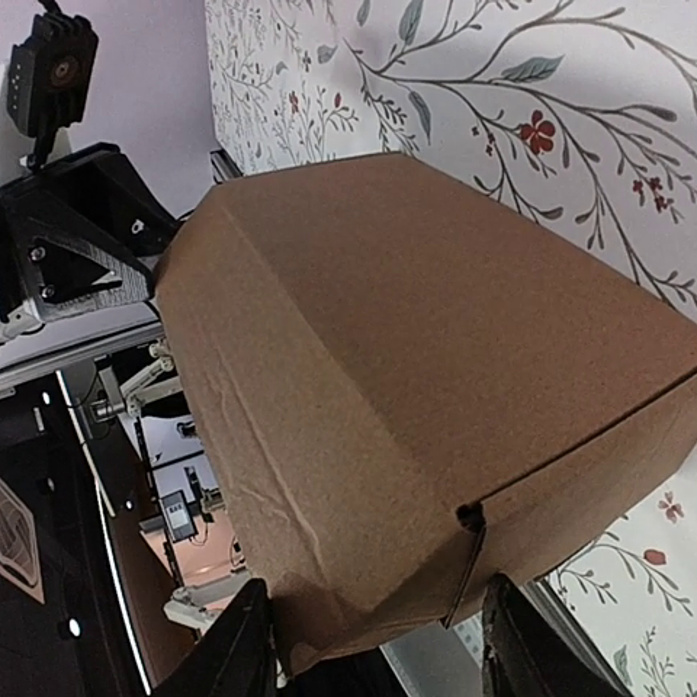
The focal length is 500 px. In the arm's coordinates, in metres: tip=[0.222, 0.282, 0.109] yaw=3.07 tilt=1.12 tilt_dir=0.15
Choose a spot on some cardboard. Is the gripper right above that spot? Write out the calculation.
Cardboard: at (402, 356)
Going straight down, the gripper lands at: (377, 600)
Offset right in the image ≈ -0.028 m, after correcting for the viewing angle (in raw pixels, the point is right of the landing spot)
Offset up in the image ≈ 0.038 m
Image right, in the arm's axes = (cos(yaw), sin(yaw)) = (cos(3.07), sin(3.07)) = (-0.997, 0.072)
Image up, in the arm's axes = (-sin(yaw), cos(yaw)) = (-0.072, -0.997)
Move = offset right × image right + offset up × image up = -0.028 × (-0.997, 0.072) + 0.038 × (-0.072, -0.997) = (0.025, -0.040) m
Goal = tip + move = (0.222, 0.282) + (0.025, -0.040) = (0.247, 0.242) m
Length of the move = √(0.025² + (-0.040)²) = 0.047 m
Lined up (within 0.02 m)? 0.047 ≥ 0.02, so no
